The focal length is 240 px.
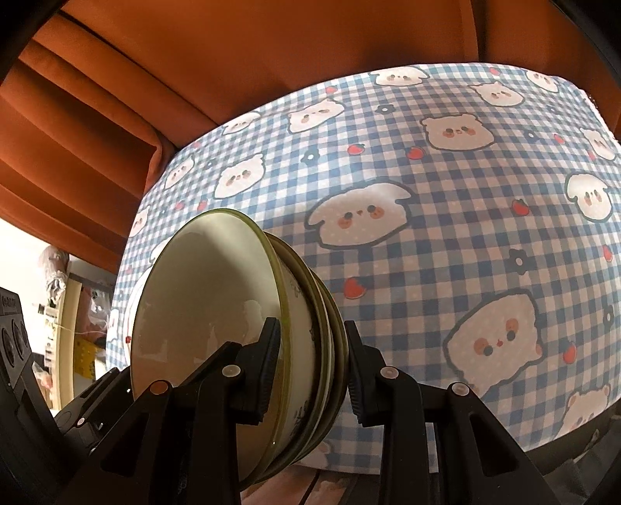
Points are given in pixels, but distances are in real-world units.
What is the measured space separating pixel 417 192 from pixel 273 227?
0.570 ft

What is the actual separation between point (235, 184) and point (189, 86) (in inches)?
10.77

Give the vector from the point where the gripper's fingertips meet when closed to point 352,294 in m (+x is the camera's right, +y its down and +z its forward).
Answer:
(0.040, -0.010, 0.095)

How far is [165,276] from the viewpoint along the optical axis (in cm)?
12.3

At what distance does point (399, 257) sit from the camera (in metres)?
0.218

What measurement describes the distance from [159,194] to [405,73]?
0.588 meters

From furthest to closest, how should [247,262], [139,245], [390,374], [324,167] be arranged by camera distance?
[139,245] → [324,167] → [247,262] → [390,374]

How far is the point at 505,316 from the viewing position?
15.8 cm

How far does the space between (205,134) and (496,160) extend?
585mm

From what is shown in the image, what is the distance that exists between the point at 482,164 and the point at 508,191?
4.7cm

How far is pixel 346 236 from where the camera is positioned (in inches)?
9.74

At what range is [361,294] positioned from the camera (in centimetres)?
22.1

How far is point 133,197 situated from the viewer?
0.574 meters

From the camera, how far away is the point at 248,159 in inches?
14.46

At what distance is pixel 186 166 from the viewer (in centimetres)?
46.3

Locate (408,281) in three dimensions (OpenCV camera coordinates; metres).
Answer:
(0.092, 0.014, 0.207)

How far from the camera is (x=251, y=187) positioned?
13.18 inches

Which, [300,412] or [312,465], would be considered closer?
[300,412]

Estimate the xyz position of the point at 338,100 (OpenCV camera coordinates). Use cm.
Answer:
(5.2, -28.7, 34.1)

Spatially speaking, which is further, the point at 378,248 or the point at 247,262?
the point at 378,248

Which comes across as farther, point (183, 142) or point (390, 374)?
point (183, 142)

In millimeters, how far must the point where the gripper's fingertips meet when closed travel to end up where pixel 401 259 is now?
131

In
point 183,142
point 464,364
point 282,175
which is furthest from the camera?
point 183,142

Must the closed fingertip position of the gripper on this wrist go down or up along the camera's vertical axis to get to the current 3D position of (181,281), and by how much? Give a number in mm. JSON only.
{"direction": "up", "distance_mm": 28}

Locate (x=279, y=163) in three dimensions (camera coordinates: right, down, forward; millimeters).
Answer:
(-44, -153, 331)

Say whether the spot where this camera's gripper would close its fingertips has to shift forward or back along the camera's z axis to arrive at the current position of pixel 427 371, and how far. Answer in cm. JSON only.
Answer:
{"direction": "forward", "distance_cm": 4.5}

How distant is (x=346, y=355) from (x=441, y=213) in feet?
0.641
